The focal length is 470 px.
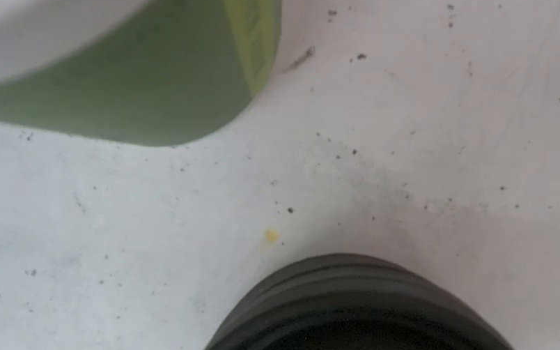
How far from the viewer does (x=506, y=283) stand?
13.7cm

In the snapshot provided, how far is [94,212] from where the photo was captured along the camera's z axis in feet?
0.493

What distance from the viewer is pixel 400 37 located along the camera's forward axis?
0.481 feet

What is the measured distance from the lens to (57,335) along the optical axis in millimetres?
148

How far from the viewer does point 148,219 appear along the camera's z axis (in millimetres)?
149

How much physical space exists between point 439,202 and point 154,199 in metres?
0.087

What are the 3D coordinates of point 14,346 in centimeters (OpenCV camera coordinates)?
(-7.8, 4.9, 14.9)

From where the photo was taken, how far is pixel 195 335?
0.144 metres

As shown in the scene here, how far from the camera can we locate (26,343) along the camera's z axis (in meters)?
0.149

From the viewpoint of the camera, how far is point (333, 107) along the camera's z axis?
146 mm

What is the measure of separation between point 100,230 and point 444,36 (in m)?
0.117

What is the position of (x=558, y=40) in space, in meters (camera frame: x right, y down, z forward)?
(0.088, -0.039, 0.142)

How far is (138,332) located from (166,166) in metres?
0.048

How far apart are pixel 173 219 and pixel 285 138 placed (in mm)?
40

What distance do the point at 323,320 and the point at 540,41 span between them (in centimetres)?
11.3

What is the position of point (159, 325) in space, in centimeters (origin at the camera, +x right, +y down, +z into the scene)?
(-3.6, 4.4, 14.6)

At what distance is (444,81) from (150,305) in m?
0.111

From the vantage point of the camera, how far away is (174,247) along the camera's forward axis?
14.7 centimetres
